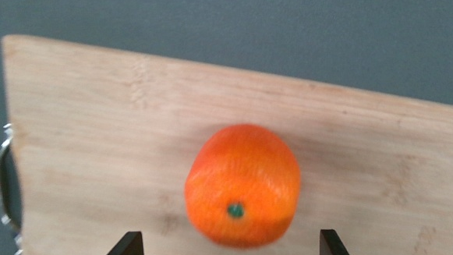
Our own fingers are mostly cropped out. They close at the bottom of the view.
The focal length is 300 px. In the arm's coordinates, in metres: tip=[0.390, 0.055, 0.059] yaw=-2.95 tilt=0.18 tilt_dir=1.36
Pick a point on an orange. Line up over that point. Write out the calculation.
Orange: pixel (243, 178)
Going straight down, the gripper lands at: (233, 247)
Error right in the image ≈ 0.007 m
Error up in the image ≈ 0.041 m
Image right, in the arm's axes = (cos(yaw), sin(yaw)) = (cos(-2.95), sin(-2.95)) = (-0.982, -0.190)
Image up, in the arm's axes = (-sin(yaw), cos(yaw)) = (0.190, -0.982)
Move = error right × image right + error up × image up = 0.007 × (-0.982, -0.190) + 0.041 × (0.190, -0.982) = (0.001, -0.042) m
Goal = tip + move = (0.390, 0.055) + (0.001, -0.042) = (0.391, 0.013) m
Distance to move = √(0.001² + (-0.042)²) = 0.042 m
Lined up before the move (within 0.02 m)? 0.042 ≥ 0.02, so no
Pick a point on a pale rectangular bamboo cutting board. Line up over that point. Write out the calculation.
Pale rectangular bamboo cutting board: pixel (113, 124)
Going straight down, the gripper lands at: (233, 247)
Error right in the image ≈ -0.087 m
Error up in the image ≈ 0.059 m
Image right, in the arm's axes = (cos(yaw), sin(yaw)) = (cos(-2.95), sin(-2.95)) = (-0.982, -0.190)
Image up, in the arm's axes = (-sin(yaw), cos(yaw)) = (0.190, -0.982)
Move = error right × image right + error up × image up = -0.087 × (-0.982, -0.190) + 0.059 × (0.190, -0.982) = (0.097, -0.041) m
Goal = tip + move = (0.390, 0.055) + (0.097, -0.041) = (0.487, 0.014) m
Distance to move = √(0.097² + (-0.041)²) = 0.105 m
Lined up before the move (within 0.02 m)? 0.105 ≥ 0.02, so no
